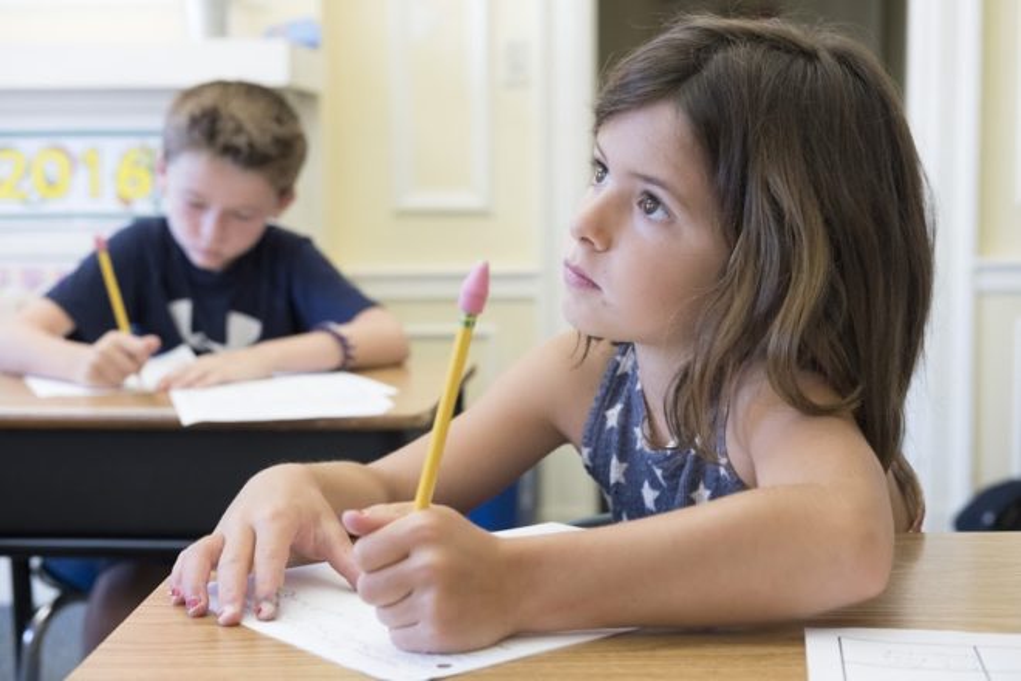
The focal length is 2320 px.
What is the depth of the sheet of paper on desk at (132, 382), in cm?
242.9
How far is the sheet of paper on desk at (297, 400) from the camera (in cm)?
231.6
